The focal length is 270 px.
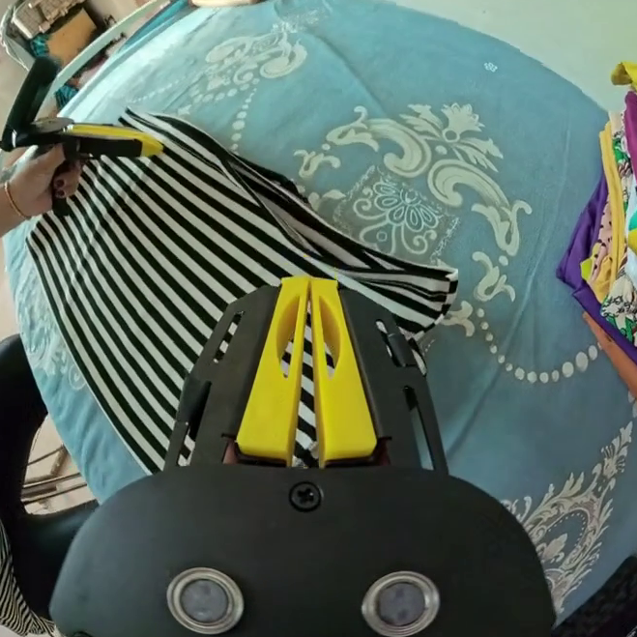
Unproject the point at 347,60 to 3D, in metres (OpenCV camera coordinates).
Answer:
(0.057, -0.449, 0.336)

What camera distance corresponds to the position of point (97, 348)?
308mm

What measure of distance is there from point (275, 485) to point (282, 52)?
639mm

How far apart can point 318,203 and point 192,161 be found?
21.3 centimetres

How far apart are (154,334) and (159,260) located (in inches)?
3.92

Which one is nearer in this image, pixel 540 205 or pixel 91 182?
pixel 540 205

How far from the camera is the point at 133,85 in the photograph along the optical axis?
431 mm

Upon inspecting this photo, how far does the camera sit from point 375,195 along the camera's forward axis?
0.298 metres

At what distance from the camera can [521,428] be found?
236 mm

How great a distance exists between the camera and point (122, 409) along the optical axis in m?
0.289

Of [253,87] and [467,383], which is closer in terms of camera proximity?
[467,383]

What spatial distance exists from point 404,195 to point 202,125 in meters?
0.358

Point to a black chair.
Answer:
[9,416]

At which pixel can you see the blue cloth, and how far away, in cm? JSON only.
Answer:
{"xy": [439, 106], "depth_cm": 30.0}

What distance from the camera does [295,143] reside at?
32.5cm

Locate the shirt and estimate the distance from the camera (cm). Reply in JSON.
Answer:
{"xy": [159, 251], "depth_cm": 31.8}

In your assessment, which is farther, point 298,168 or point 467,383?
point 298,168

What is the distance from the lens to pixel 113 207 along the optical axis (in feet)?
1.138

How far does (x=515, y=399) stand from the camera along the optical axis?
0.796ft

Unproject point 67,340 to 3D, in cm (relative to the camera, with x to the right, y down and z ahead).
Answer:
(-39.8, 4.8, 31.8)
